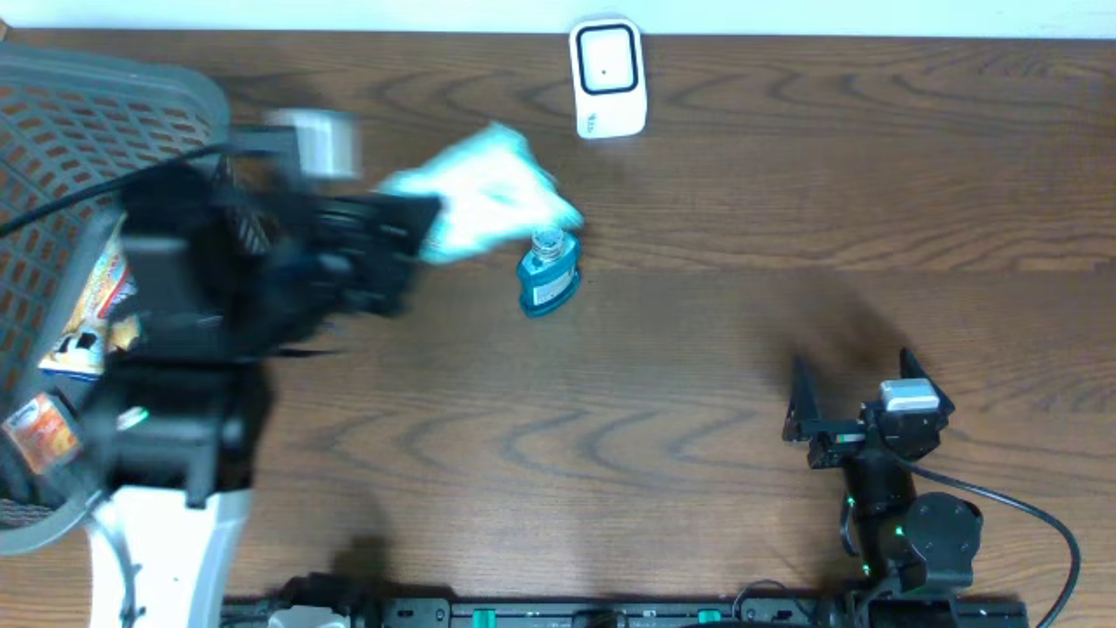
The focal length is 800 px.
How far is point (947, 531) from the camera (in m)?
0.59
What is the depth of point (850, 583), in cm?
71.5
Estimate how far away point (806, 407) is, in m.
0.71
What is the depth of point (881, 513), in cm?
68.4
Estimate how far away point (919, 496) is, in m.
0.61
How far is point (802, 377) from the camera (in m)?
0.74
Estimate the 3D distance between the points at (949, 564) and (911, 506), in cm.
4.7
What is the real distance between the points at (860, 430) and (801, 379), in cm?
7.0
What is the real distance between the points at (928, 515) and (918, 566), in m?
0.04
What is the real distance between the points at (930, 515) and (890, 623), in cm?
10.2
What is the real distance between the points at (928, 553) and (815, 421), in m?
0.15
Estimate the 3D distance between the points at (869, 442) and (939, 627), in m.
0.15
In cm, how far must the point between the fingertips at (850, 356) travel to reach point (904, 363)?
4.9
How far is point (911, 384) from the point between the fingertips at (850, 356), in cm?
6.2
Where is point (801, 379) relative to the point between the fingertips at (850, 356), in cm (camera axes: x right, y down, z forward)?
-5.5, 2.0, -2.6
